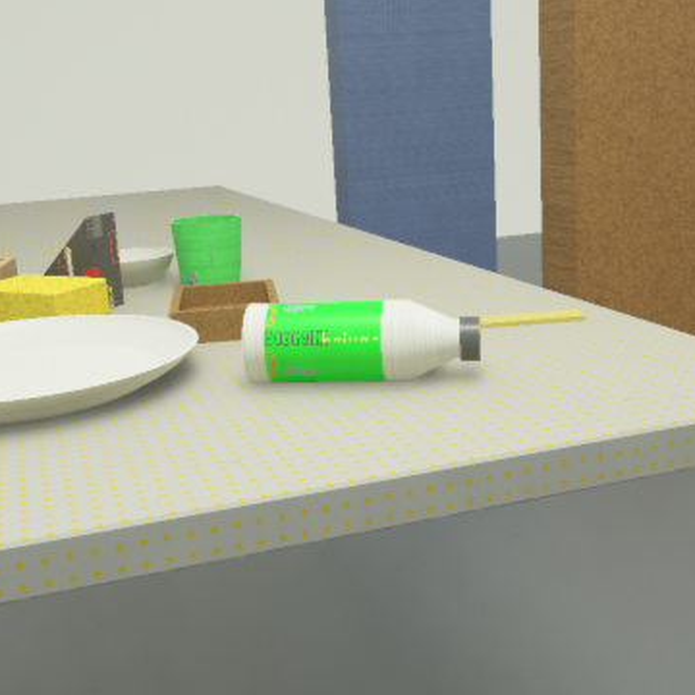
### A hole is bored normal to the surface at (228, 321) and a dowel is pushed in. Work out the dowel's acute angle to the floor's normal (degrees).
90

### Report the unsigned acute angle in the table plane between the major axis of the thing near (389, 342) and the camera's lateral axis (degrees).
8

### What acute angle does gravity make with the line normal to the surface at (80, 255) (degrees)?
89

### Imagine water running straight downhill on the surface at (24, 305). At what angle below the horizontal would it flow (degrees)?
90

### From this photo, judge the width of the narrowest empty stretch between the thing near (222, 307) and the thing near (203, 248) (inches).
4.5

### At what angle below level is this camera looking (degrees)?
14

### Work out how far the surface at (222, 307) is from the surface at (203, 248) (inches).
9.2

